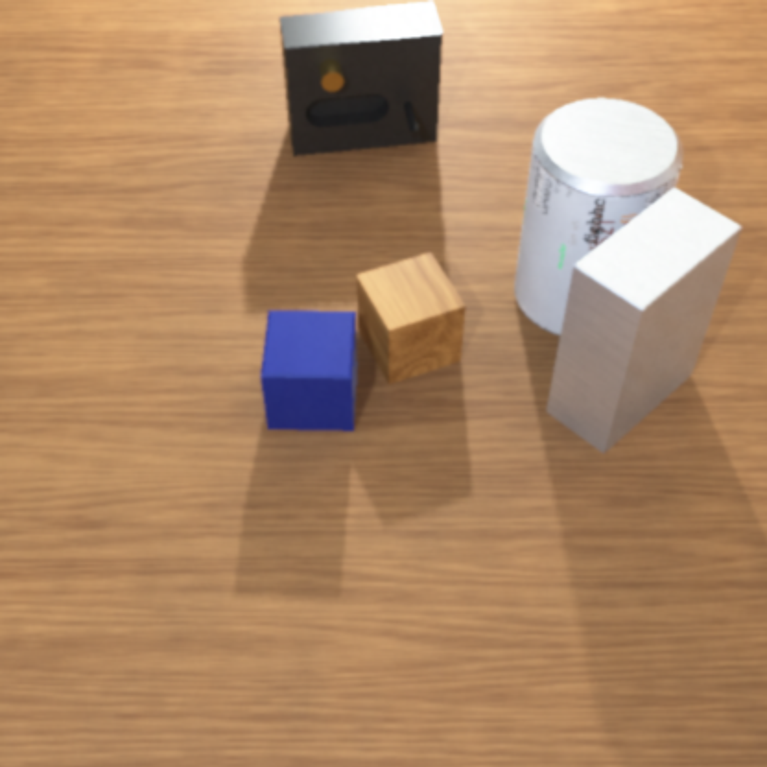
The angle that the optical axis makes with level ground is 50 degrees.
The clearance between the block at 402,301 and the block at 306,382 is 1.1 cm.
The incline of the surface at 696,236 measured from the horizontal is 0 degrees.
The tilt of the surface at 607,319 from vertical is 0 degrees.
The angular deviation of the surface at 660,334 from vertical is 0 degrees.
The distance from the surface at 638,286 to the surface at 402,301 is 13.3 cm.
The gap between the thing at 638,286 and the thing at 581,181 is 0.5 cm.
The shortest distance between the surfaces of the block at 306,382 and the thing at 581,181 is 10.0 cm.
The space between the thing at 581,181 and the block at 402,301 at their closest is 4.6 cm.
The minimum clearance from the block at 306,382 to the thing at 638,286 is 10.1 cm.
